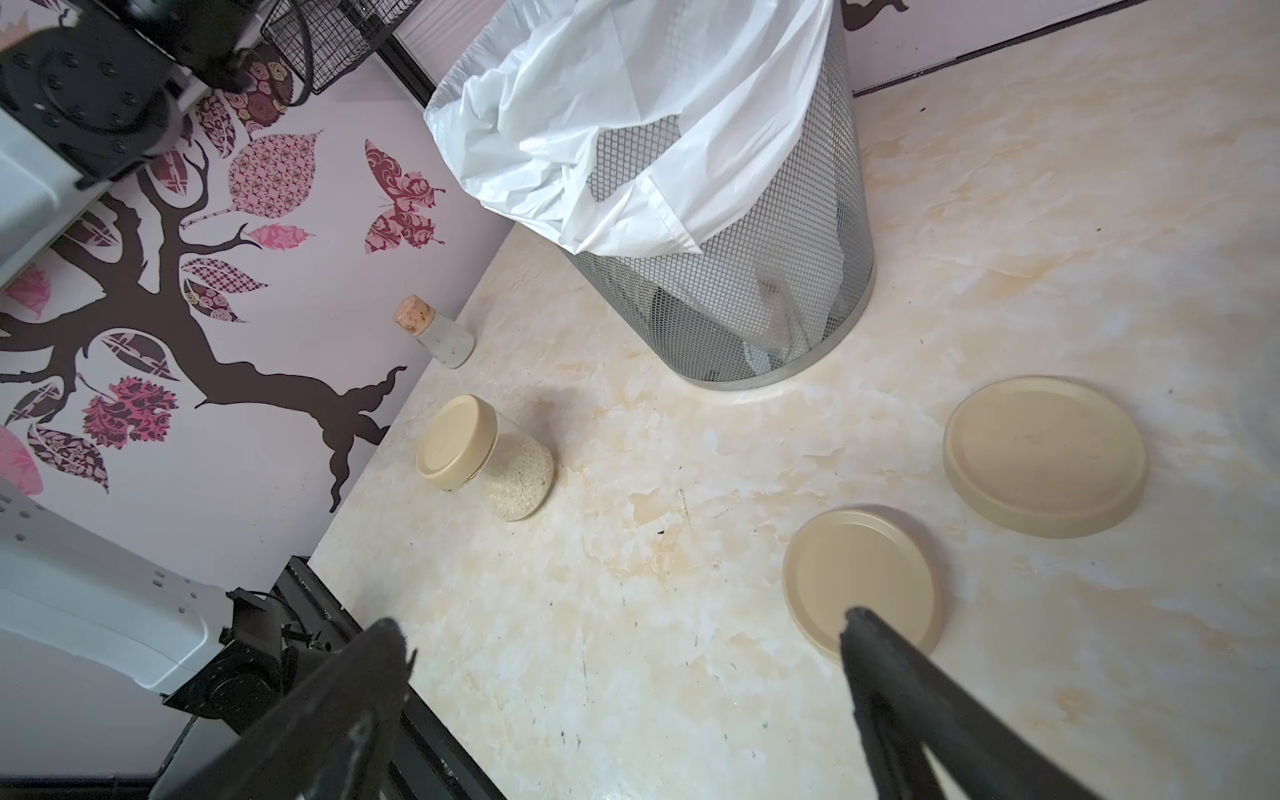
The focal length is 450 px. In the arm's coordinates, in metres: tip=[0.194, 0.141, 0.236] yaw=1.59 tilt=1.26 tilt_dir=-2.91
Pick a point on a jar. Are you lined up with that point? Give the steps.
Jar: at (477, 454)
Spot straight below the gripper: (859, 752)
Offset right in the image ≈ -0.229 m
Offset up in the image ≈ 0.193 m
Image right, in the arm's axes = (cos(yaw), sin(yaw)) = (cos(1.59), sin(1.59)) = (-0.019, 1.000)
Image up, in the arm's axes = (-sin(yaw), cos(yaw)) = (-1.000, -0.019)
Move = offset right × image right + offset up × image up = -0.229 × (-0.019, 1.000) + 0.193 × (-1.000, -0.019) = (-0.189, -0.233) m
Goal = tip + move = (0.194, 0.141) + (-0.189, -0.233) = (0.005, -0.092) m
Distance to move = √((-0.189)² + (-0.233)²) = 0.300 m
Lined up (within 0.02 m)? 0.300 ≥ 0.02, so no
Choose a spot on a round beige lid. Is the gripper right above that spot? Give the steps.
Round beige lid: at (1042, 448)
Spot straight below the gripper: (859, 752)
Offset right in the image ≈ 0.139 m
Offset up in the image ≈ 0.118 m
Image right, in the arm's axes = (cos(yaw), sin(yaw)) = (cos(1.59), sin(1.59)) = (-0.019, 1.000)
Image up, in the arm's axes = (-sin(yaw), cos(yaw)) = (-1.000, -0.019)
Move = offset right × image right + offset up × image up = 0.139 × (-0.019, 1.000) + 0.118 × (-1.000, -0.019) = (-0.121, 0.137) m
Goal = tip + move = (0.194, 0.141) + (-0.121, 0.137) = (0.073, 0.278) m
Distance to move = √((-0.121)² + 0.137²) = 0.183 m
Lined up (within 0.02 m)? 0.183 ≥ 0.02, so no
